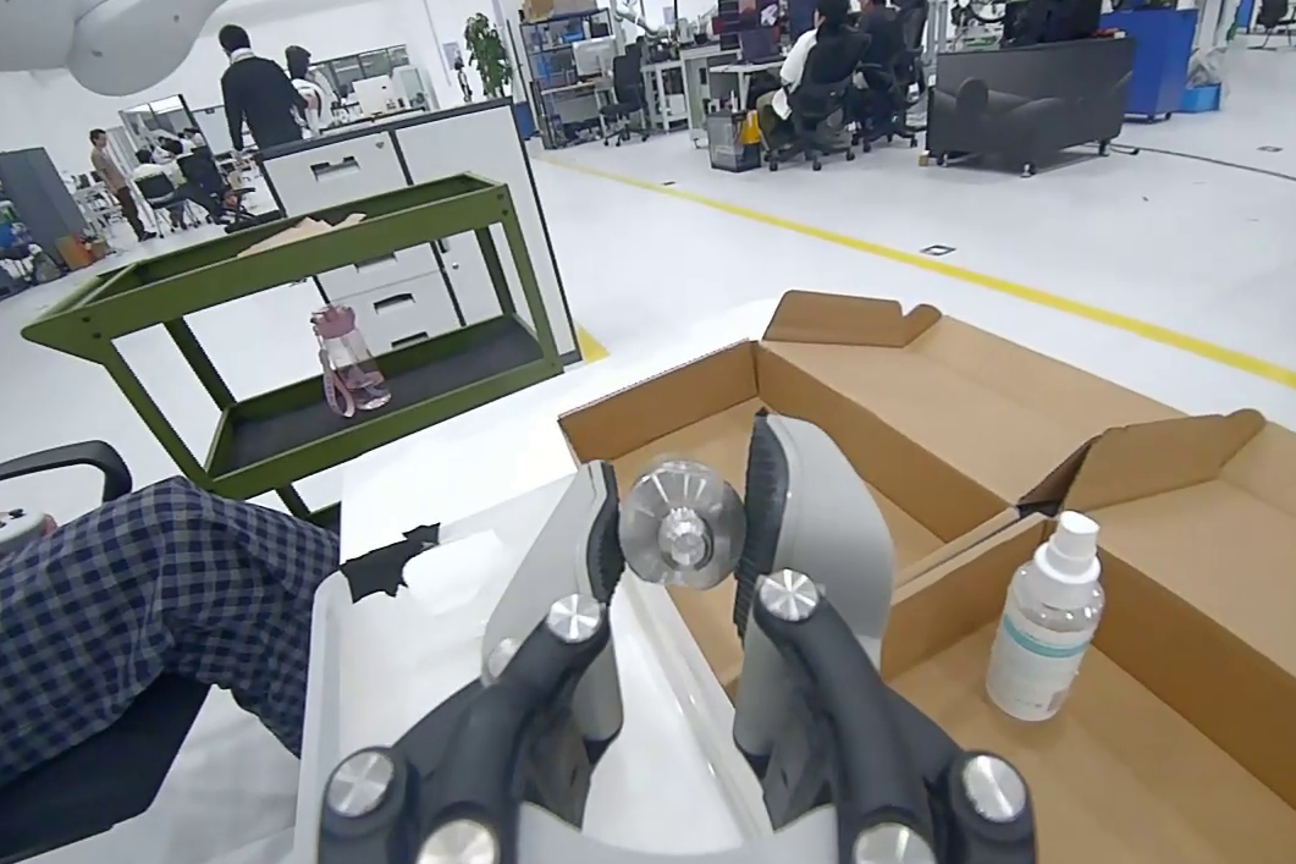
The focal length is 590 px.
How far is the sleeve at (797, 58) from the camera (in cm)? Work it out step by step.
Physical span: about 41.2 cm
Edges: (786, 87), (808, 30)
Apparent span = sqrt((808 - 786)^2 + (87 - 30)^2) = 61 px
Distance = focal length * physical span / apparent span = 590 * 41.2 / 61 = 398.5 cm
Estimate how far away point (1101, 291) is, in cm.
197.5
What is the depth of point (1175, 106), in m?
3.914
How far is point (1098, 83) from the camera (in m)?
3.149
